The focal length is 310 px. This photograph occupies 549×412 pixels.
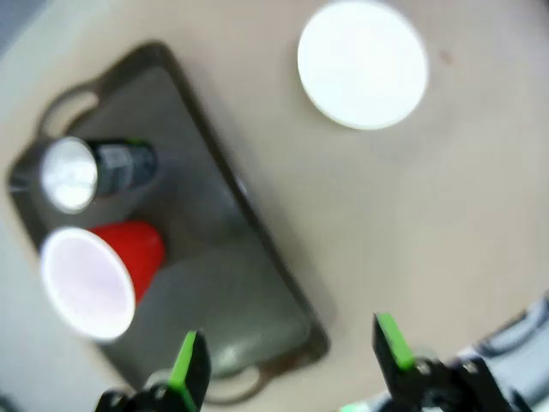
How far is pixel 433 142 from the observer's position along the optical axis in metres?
0.289

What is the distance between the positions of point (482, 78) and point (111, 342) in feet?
1.857

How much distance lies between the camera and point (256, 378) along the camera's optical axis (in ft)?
1.141

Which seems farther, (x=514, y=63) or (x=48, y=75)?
(x=48, y=75)

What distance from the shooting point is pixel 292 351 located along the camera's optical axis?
346 mm

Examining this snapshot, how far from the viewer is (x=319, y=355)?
0.324 m

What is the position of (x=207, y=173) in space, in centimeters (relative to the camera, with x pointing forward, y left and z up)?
(30.6, 6.7, 3.7)

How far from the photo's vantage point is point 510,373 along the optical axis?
515mm

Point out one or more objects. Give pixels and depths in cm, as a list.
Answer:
- can [121,164]: 23.0 cm
- tray [215,258]: 32.5 cm

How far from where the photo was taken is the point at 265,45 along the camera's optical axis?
27.9 centimetres

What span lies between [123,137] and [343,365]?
37.3cm

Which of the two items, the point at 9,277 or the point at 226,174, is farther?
the point at 9,277

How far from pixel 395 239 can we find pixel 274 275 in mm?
135

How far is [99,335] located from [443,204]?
364mm

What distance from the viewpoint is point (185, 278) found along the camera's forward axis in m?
0.333

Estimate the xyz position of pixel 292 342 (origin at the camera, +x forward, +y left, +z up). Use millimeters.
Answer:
(346, -22, -155)

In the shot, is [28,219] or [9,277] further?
[9,277]

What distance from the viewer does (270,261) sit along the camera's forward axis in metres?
0.322
